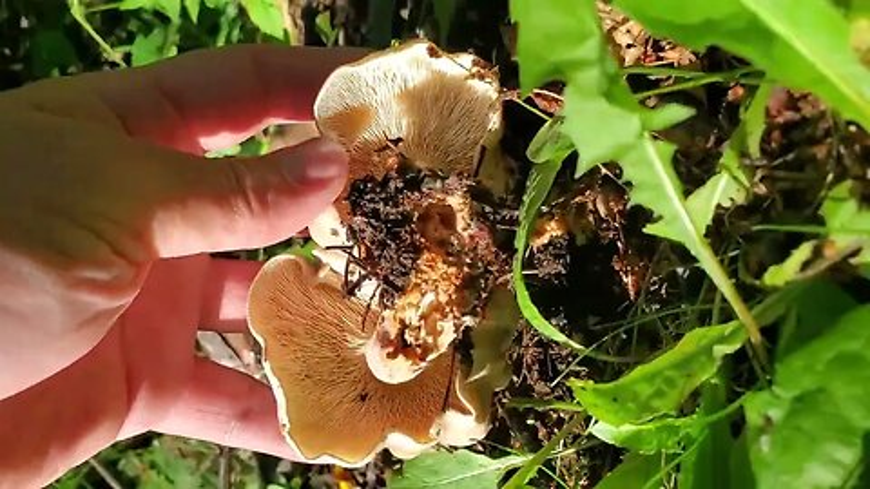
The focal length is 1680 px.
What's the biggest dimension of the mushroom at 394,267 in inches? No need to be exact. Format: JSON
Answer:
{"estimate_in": 5}
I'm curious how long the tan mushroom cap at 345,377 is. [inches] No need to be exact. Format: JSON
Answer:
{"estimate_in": 3}
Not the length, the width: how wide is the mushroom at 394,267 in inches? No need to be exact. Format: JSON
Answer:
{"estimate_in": 3}
